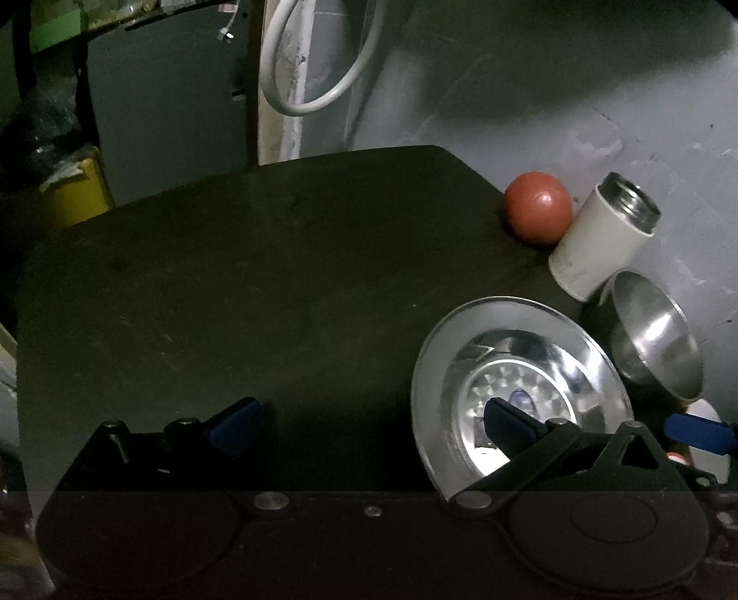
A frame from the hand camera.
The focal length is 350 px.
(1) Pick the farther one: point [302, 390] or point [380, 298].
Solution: point [380, 298]
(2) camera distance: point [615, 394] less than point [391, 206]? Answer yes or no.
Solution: yes
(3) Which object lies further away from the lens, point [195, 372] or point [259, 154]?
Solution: point [259, 154]
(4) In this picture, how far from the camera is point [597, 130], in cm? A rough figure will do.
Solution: 23
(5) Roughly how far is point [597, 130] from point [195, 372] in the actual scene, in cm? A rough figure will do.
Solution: 37
